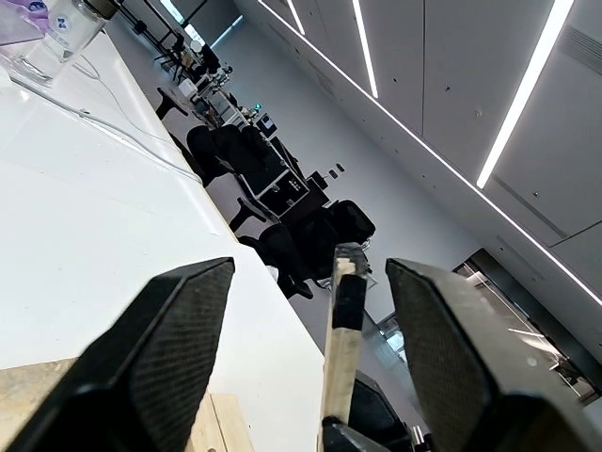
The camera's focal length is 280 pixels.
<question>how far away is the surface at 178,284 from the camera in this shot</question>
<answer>6.7 centimeters</answer>
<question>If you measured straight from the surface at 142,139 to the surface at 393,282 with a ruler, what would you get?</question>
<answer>74.2 centimeters</answer>
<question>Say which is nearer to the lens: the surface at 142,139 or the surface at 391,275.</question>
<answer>the surface at 391,275</answer>
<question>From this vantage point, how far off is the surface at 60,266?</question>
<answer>27.6 centimeters</answer>
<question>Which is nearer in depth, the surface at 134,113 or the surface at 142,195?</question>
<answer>the surface at 142,195</answer>
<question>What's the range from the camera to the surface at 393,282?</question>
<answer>9.8 centimeters</answer>
